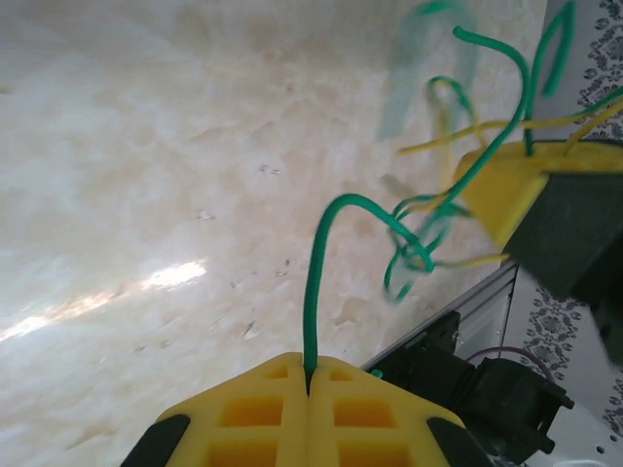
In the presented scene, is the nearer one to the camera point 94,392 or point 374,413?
point 374,413

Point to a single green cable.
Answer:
(310, 293)

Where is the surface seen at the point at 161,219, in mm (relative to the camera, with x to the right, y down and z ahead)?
(-79, -9, 209)

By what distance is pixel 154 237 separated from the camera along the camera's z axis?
209 millimetres

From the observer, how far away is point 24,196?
0.165 meters

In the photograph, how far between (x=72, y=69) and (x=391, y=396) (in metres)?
0.182

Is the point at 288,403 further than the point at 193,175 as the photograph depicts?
No

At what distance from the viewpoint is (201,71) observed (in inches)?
8.00

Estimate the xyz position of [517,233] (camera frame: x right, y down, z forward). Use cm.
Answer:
(8.5, -0.1, 15.2)

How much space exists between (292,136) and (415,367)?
0.309 meters

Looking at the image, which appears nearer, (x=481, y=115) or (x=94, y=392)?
(x=94, y=392)

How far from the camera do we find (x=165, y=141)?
20.0cm

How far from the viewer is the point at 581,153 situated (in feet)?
0.521

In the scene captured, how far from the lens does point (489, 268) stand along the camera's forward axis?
1.858 feet

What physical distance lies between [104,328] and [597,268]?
0.757 ft

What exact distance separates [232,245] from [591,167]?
0.617ft

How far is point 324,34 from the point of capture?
0.826 feet

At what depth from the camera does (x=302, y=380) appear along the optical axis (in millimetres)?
78
